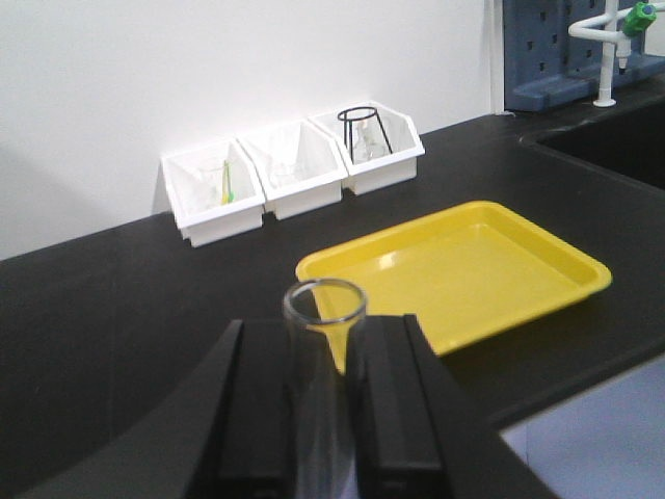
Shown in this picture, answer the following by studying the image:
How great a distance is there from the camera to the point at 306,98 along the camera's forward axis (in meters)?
1.090

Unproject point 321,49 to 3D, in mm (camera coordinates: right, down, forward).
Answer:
(-2, -366, 1060)

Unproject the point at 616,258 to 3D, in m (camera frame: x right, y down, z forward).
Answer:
(0.381, 0.041, 0.672)

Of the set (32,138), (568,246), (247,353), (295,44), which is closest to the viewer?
(247,353)

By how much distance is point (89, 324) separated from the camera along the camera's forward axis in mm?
754

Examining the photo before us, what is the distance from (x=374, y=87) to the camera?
1133 mm

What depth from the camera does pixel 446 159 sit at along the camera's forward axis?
1057 millimetres

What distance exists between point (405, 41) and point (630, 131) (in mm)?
532

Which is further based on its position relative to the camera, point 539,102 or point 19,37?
point 539,102

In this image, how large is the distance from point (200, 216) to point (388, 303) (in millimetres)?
372

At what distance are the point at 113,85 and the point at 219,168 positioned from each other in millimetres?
250

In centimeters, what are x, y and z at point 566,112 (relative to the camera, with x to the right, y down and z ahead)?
(54.4, -25.5, 115.5)

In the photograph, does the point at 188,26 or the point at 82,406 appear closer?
the point at 82,406

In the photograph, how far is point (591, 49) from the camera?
1250 millimetres

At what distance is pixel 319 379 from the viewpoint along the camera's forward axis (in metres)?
0.102

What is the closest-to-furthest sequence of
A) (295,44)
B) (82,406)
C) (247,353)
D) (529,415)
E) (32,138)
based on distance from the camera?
1. (247,353)
2. (529,415)
3. (82,406)
4. (32,138)
5. (295,44)

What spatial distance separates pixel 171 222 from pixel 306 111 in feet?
1.198

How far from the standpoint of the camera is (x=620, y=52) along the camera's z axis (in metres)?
0.937

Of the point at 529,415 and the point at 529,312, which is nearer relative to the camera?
the point at 529,415

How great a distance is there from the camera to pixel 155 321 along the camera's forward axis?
2.394 feet

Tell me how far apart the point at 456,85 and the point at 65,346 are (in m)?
0.960

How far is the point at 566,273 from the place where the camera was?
64.7cm

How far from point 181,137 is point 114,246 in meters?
0.251
